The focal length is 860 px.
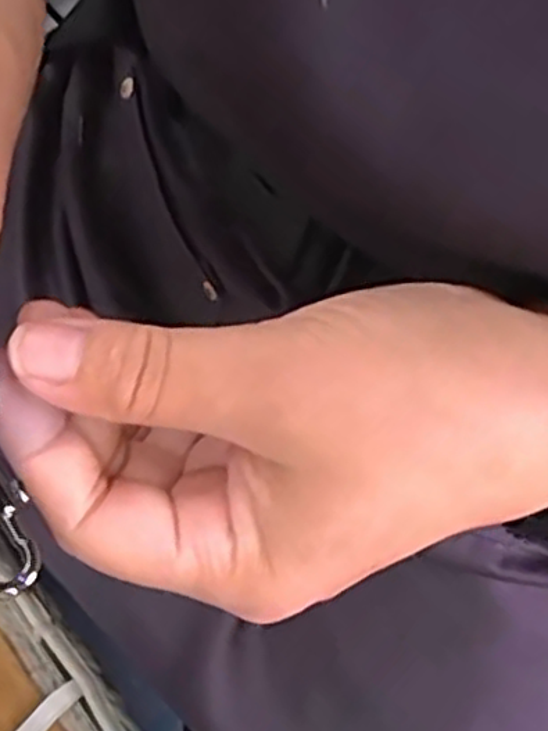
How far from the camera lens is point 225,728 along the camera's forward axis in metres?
0.413

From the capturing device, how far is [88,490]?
180mm

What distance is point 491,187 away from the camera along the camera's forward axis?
0.175m

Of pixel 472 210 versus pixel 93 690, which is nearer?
pixel 472 210

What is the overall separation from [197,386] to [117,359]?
0.017m

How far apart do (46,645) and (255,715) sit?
0.227 metres

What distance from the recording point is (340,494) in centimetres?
17.1

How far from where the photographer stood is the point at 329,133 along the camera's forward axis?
0.191 meters

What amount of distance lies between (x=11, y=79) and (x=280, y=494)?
0.098 metres

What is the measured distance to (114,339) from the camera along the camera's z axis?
17.5 cm

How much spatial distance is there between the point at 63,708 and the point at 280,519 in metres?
0.471

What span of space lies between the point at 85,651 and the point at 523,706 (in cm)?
32.6

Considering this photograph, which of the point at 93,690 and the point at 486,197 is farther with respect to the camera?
the point at 93,690

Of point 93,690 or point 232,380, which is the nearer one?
point 232,380

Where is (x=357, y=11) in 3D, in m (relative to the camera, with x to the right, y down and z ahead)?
(0.015, -0.067, 0.174)

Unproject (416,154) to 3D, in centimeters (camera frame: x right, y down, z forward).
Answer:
(2.7, -4.1, 18.1)

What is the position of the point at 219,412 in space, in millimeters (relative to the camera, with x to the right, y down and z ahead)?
(-11, 10, 171)

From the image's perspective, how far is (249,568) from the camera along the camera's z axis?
17.7 cm

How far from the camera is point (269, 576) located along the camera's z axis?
177 millimetres

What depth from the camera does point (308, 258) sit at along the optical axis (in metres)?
0.306

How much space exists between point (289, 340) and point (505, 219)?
4.7cm
